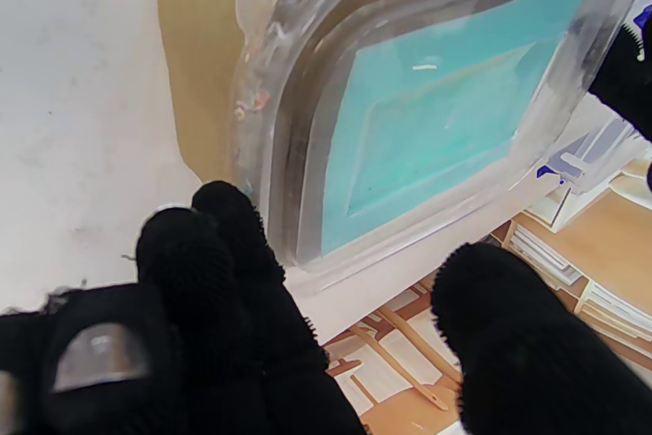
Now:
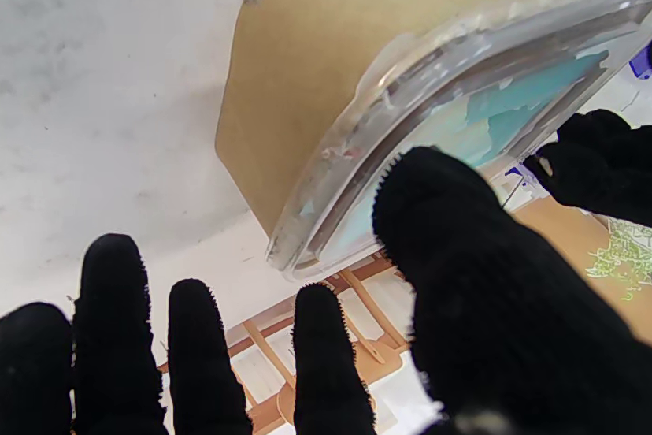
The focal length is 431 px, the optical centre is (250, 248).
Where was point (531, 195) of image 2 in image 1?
[587, 198]
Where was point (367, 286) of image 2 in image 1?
[415, 326]
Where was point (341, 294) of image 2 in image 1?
[386, 336]
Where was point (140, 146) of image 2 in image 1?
[54, 172]
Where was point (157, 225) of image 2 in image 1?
[112, 266]
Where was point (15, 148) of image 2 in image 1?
out of view
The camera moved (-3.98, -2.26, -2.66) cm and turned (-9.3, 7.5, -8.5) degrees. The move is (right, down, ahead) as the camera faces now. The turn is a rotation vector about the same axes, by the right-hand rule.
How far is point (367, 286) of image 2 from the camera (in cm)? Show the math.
Match in image 1: (415, 326)
Lens distortion: small
Without the rotation = (415, 326) rotated by (9.3, -7.5, 8.5) degrees = (343, 272)
Disparity in x = 343 - 367 = -24 px
Pixels from centre = 343 - 250 = 93 px
Depth = (focal length * move right - pixels from centre * move ahead) / disparity = (431 * (-3.98) - 93 * (-2.66)) / (-24) = (-1715.38 - (-247.38)) / (-24) = -1468 / (-24) = 61.2 cm
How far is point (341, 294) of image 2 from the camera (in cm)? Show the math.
Match in image 1: (386, 336)
Lens distortion: small
Without the rotation = (386, 336) rotated by (9.3, -7.5, 8.5) degrees = (315, 277)
Disparity in x = 315 - 341 = -26 px
Pixels from centre = 315 - 250 = 65 px
Depth = (focal length * move right - pixels from centre * move ahead) / disparity = (431 * (-3.98) - 65 * (-2.66)) / (-26) = (-1715.38 - (-172.9)) / (-26) = -1542.48 / (-26) = 59.3 cm
